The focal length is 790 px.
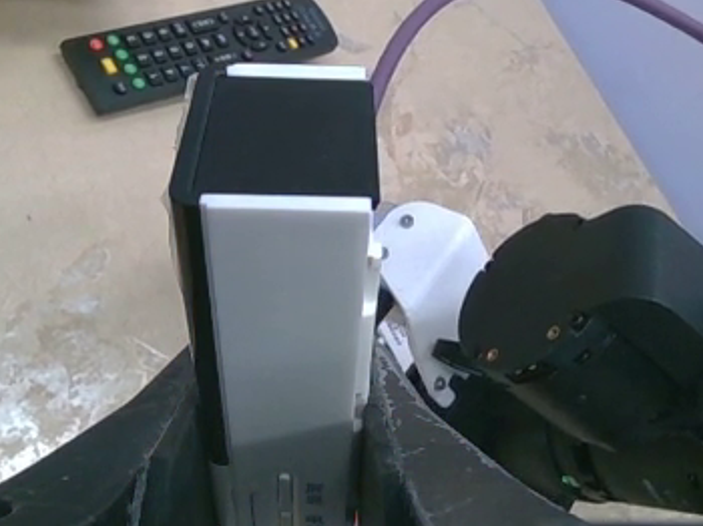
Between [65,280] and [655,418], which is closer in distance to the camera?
[655,418]

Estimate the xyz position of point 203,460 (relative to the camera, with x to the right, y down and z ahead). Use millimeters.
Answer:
(-21, 28, 112)

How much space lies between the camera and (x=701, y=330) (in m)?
0.215

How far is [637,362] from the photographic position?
22.4 centimetres

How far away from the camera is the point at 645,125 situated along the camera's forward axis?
76.5 centimetres

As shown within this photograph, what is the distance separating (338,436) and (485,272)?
0.157 meters

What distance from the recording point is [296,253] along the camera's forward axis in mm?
84

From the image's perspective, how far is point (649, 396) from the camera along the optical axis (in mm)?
231

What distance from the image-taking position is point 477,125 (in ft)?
2.014

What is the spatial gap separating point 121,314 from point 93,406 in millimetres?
49

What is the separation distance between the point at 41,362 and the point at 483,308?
0.691ft

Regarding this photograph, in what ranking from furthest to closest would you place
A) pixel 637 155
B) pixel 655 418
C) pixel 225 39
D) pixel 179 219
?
pixel 637 155 → pixel 225 39 → pixel 655 418 → pixel 179 219

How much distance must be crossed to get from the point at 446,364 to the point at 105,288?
0.174 metres

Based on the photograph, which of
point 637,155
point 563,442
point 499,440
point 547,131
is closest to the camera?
point 563,442

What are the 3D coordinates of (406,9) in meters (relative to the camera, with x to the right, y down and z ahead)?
(0.045, -0.207, 0.630)

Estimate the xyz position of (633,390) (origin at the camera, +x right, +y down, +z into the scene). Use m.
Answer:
(0.081, 0.037, 0.228)

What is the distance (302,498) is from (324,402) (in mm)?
25

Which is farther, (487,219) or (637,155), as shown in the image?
(637,155)

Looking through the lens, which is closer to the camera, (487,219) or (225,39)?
(225,39)

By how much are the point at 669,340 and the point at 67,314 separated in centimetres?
26.8

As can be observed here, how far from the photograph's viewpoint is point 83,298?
375 mm

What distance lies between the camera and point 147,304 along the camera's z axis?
1.291ft

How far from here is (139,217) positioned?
0.411 metres
